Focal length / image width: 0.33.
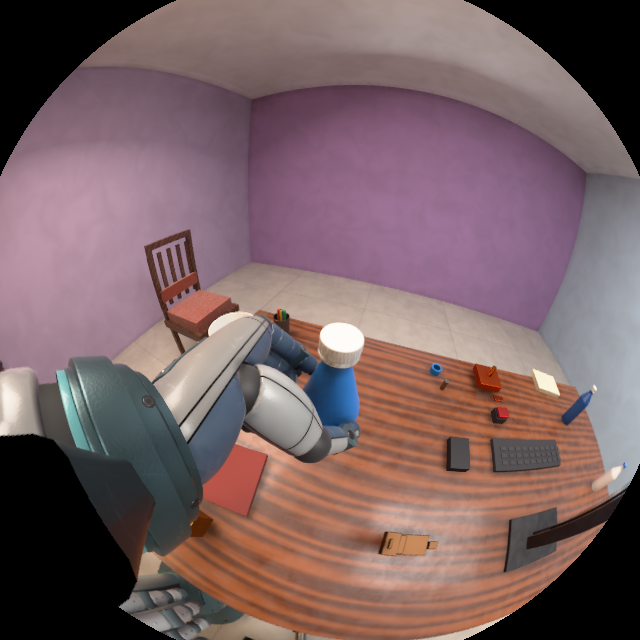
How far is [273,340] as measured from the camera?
5.33 inches

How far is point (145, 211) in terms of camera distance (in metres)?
1.560

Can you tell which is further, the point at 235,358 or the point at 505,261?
the point at 505,261

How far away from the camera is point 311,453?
86 millimetres

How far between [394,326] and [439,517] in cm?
219.4

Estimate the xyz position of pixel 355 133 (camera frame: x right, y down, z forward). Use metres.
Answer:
(0.502, -2.638, 2.140)

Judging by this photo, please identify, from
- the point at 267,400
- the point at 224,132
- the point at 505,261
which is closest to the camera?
the point at 267,400

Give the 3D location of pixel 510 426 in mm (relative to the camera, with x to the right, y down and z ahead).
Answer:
(800, 447, 547)

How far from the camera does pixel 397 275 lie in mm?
3138

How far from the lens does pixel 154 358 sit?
169.4 centimetres

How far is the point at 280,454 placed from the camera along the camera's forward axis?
1.736ft

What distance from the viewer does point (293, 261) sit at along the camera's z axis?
3625 mm

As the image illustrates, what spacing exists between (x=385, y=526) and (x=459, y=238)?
10.883 feet

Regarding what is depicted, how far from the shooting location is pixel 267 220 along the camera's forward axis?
334.0 centimetres

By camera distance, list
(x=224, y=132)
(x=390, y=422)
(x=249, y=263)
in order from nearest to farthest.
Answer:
(x=390, y=422), (x=224, y=132), (x=249, y=263)

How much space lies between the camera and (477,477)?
41.7 cm

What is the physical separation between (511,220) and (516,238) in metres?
0.293

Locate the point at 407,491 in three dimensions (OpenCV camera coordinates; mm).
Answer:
(251, 492, 429)

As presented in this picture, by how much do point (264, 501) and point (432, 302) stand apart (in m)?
3.317

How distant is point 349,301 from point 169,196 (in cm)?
274.3

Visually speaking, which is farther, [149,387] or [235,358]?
[235,358]

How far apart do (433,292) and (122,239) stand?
4255mm

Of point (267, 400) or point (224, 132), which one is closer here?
point (267, 400)
